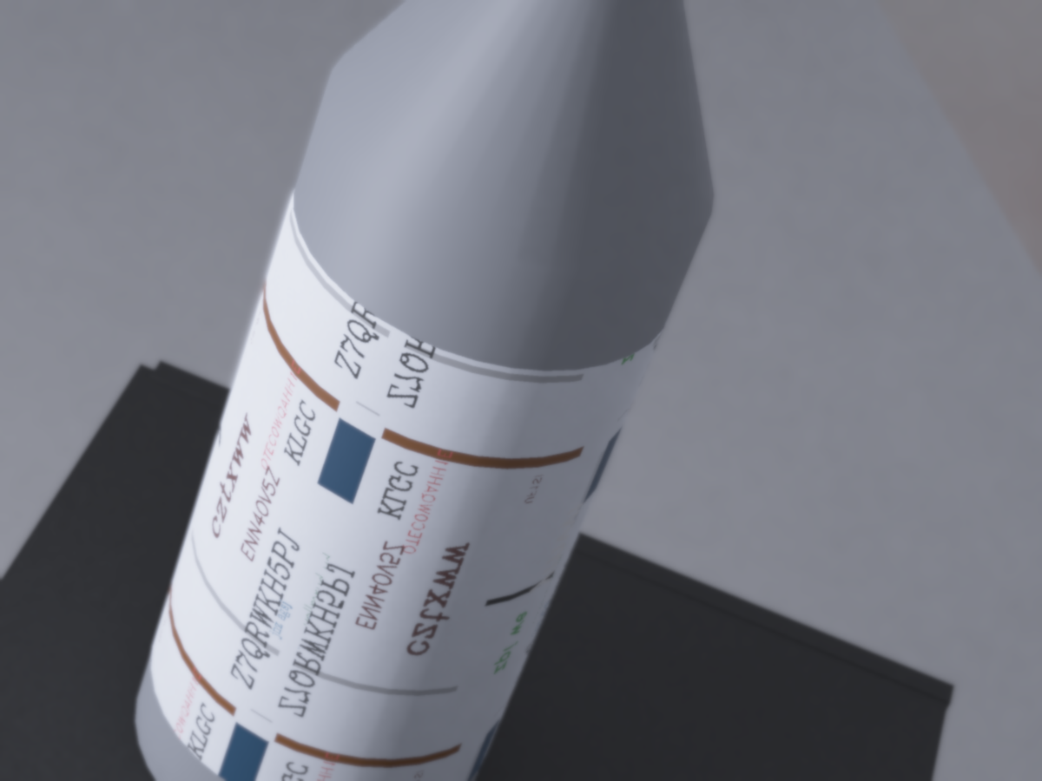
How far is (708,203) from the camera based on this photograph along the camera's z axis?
492mm

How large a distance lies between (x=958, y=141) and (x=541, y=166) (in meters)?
1.060

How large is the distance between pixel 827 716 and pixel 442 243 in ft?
0.686

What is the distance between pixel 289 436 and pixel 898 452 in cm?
79.7

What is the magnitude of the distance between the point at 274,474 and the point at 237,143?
31.86 inches

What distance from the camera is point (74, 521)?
24.12 inches

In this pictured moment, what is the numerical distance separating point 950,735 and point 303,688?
65.1 centimetres

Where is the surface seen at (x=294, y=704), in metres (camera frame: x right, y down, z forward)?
(-0.041, 0.057, 0.532)

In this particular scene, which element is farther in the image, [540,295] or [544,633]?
[544,633]

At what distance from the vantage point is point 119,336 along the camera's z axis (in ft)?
3.863

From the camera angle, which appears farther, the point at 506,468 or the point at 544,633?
the point at 544,633

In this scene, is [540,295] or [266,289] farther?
[266,289]

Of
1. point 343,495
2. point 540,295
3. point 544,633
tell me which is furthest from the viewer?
point 544,633

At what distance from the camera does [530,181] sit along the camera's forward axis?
46.4 cm

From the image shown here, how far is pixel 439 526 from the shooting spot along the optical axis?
50.3 centimetres

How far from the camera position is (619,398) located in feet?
1.647

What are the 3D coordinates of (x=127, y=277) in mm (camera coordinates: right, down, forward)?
(-164, -47, 1208)

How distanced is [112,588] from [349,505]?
0.114 m

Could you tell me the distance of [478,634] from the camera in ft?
1.723

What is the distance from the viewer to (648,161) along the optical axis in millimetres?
471

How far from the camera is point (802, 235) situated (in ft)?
4.544

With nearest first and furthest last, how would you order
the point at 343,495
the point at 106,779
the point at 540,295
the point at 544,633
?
the point at 540,295
the point at 343,495
the point at 106,779
the point at 544,633

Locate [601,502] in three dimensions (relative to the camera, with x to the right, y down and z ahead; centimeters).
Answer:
(3.3, 4.6, 118.7)
